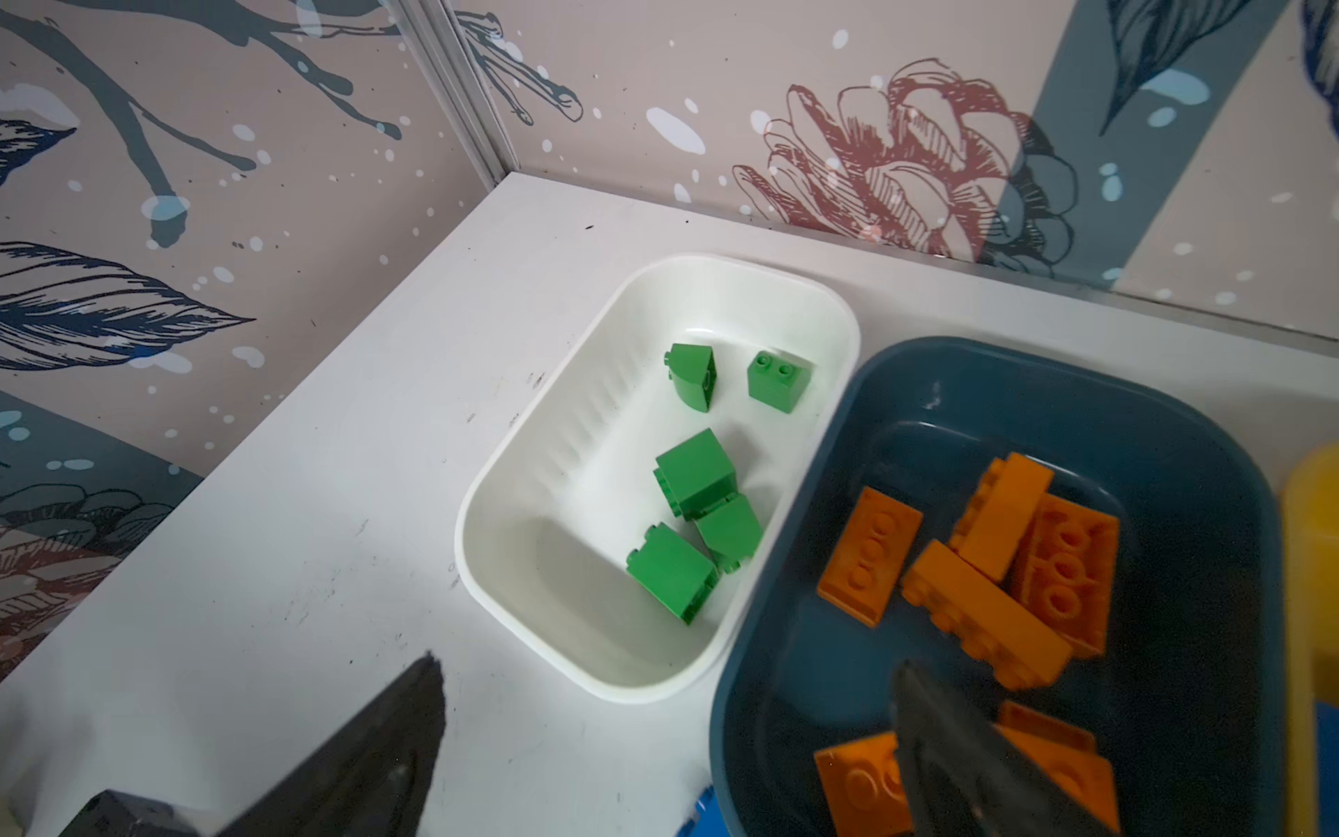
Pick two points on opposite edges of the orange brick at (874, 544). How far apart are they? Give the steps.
Physical size ≈ 6.5 cm
Edges: (844, 611), (895, 501)
Size in the image = sqrt((895 - 844)^2 + (611 - 501)^2) = 121 px
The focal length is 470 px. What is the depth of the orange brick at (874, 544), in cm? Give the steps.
Depth = focal length * physical size / size in the image = 470 * 6.5 / 121 = 25.2 cm
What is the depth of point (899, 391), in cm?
27.4
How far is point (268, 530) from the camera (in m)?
0.37
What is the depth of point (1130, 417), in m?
0.22
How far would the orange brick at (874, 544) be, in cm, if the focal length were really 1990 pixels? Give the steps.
Depth = focal length * physical size / size in the image = 1990 * 6.5 / 121 = 106.9 cm
